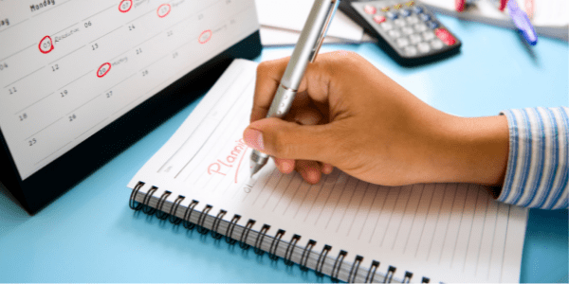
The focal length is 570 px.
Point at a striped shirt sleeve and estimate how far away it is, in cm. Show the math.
Pixel: (537, 158)
Edges: (535, 207), (540, 107)
Apparent size = sqrt((540 - 535)^2 + (207 - 107)^2) = 100 px
Physical size ≈ 8.3 cm
Depth = focal length * physical size / apparent size = 570 * 8.3 / 100 = 47.3 cm
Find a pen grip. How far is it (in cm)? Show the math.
Pixel: (281, 102)
Edges: (273, 116), (288, 89)
Apparent size = sqrt((288 - 273)^2 + (116 - 89)^2) = 31 px
Physical size ≈ 2.8 cm
Depth = focal length * physical size / apparent size = 570 * 2.8 / 31 = 51.5 cm
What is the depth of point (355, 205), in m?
0.49
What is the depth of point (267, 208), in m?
0.49
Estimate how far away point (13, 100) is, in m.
0.47
